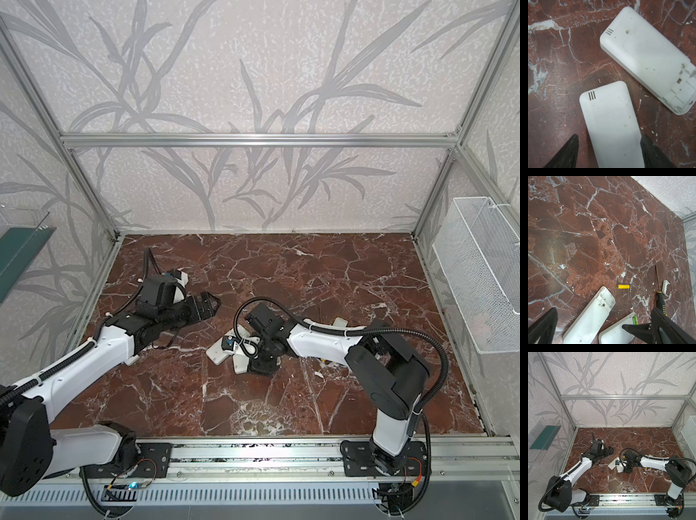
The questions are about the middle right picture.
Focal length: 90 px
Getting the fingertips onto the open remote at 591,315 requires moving 1.0 inches to the left, 4.0 inches down and 2.7 inches forward.
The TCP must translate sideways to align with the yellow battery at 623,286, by 2.2 inches to the right.
